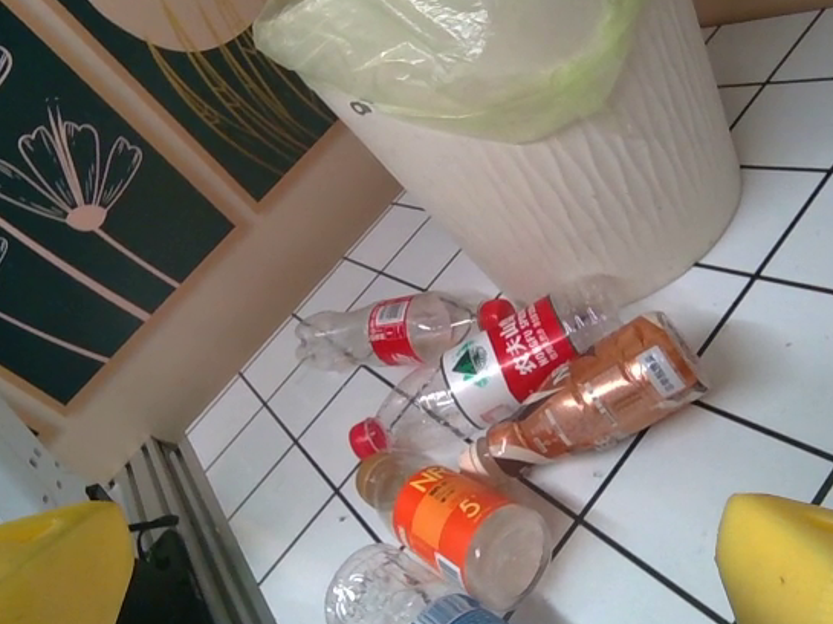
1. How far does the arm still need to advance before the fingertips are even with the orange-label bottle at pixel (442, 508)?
195 mm or so.
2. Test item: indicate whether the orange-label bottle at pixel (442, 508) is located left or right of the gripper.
right
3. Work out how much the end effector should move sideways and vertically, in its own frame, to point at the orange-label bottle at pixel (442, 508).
It's 17 mm to the right and 189 mm down in the gripper's frame.
